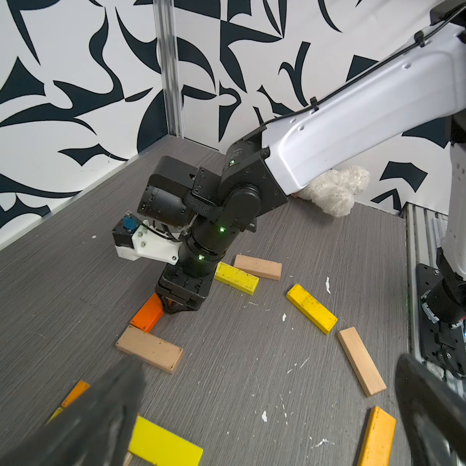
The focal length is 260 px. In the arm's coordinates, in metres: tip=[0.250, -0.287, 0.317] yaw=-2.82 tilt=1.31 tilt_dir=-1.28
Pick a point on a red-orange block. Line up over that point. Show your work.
Red-orange block: pixel (147, 313)
Spot straight below the gripper: below the picture
Offset right in the picture: about -0.150 m
Offset up in the picture: about 0.177 m
Picture right, in the arm's axes = (cos(yaw), sin(yaw)) = (cos(-2.82), sin(-2.82)) = (-0.949, -0.316)
Picture up, in the arm's axes = (-sin(yaw), cos(yaw)) = (0.316, -0.949)
Move = offset right * picture right + offset up * picture up = -0.150 * (-0.949, -0.316) + 0.177 * (0.316, -0.949) = (0.198, -0.121) m
New position = tip + move = (0.250, -0.287) + (0.198, -0.121) = (0.448, -0.408) m
Length of the move = sqrt(0.198^2 + (-0.121)^2) = 0.232 m
Already lined up (within 0.02 m)? 0.232 >= 0.02, so no
